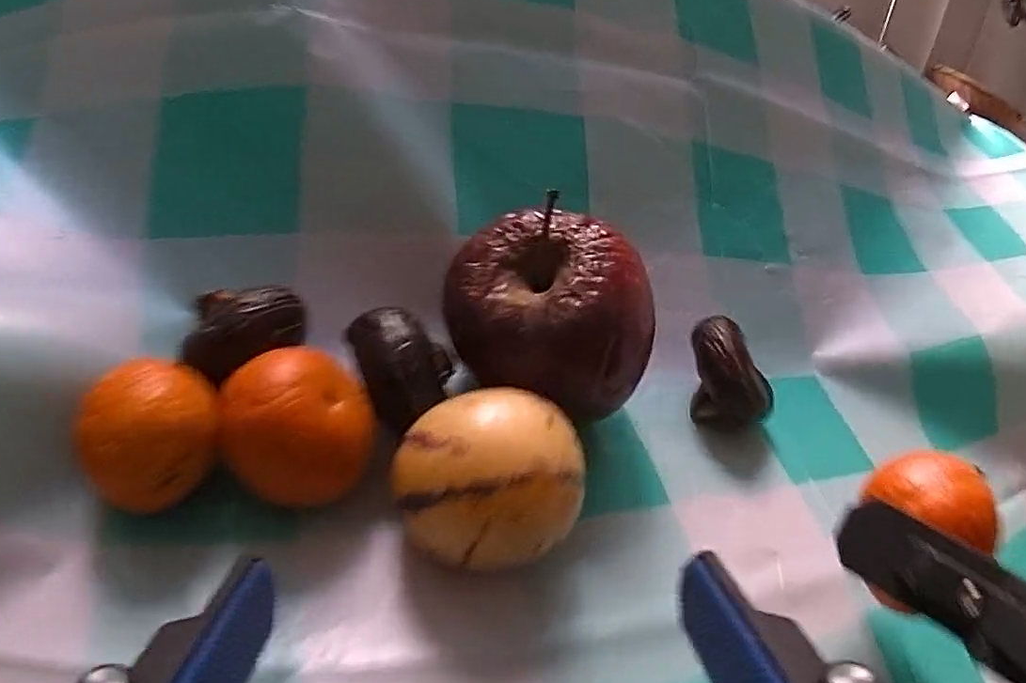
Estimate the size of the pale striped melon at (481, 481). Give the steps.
Physical size ≈ 4.6 cm
Opposite edges: (397, 505), (584, 453)
Size in pixels = sqrt((584 - 397)^2 + (505 - 453)^2) = 194 px
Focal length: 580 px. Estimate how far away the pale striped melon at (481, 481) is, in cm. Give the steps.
Distance from the camera = focal length * physical size / size in pixels = 580 * 4.6 / 194 = 13.8 cm
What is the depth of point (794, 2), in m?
0.25
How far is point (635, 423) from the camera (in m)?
0.20
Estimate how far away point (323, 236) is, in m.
0.19
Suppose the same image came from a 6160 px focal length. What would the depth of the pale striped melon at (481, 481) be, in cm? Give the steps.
Distance from the camera = focal length * physical size / size in pixels = 6160 * 4.6 / 194 = 146.1 cm
